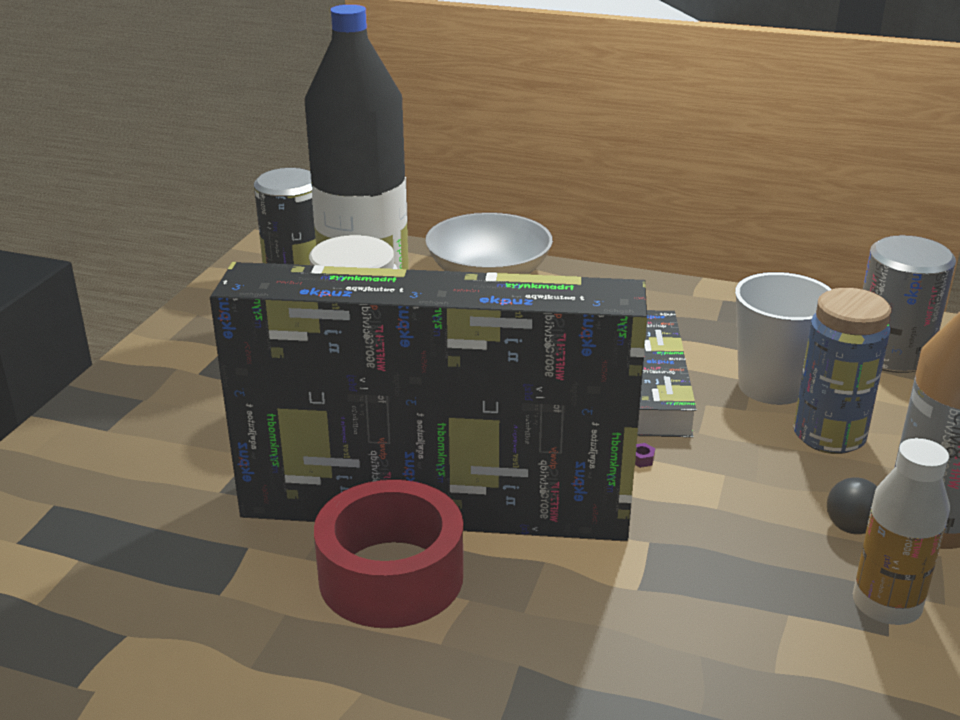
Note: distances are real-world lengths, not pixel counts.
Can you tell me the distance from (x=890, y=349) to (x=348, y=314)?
1.778 ft

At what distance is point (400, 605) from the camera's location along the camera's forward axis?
30.55 inches

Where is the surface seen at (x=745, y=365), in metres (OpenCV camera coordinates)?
(0.236, 0.005, 1.021)

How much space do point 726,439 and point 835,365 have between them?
117 millimetres

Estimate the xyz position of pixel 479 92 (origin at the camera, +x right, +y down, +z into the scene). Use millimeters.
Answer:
(-1, -352, 1510)

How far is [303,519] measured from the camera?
0.88m

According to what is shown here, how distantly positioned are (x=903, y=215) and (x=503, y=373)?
81.9 cm

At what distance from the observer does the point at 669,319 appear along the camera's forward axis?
110.1cm

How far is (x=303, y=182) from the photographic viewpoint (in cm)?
115.1

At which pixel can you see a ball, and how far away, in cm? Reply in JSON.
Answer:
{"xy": [851, 504], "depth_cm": 84.7}

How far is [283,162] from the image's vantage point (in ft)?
12.51

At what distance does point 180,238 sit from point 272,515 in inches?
101.01

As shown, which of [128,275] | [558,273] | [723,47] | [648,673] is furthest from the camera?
[128,275]

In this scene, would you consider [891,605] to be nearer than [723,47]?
Yes

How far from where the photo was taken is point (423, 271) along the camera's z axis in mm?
820

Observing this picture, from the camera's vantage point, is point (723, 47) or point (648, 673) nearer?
point (648, 673)

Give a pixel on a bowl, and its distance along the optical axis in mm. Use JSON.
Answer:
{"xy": [489, 244], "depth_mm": 1281}

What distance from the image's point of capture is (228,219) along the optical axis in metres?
3.42

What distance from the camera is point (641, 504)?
902 mm
